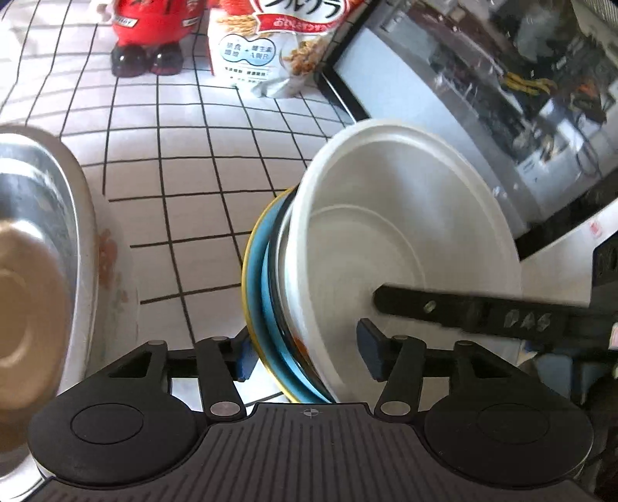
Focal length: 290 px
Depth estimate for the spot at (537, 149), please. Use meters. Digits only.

0.172

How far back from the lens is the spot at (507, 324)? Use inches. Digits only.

4.3

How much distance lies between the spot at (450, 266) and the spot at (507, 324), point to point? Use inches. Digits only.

2.8

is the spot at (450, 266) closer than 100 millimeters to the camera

no

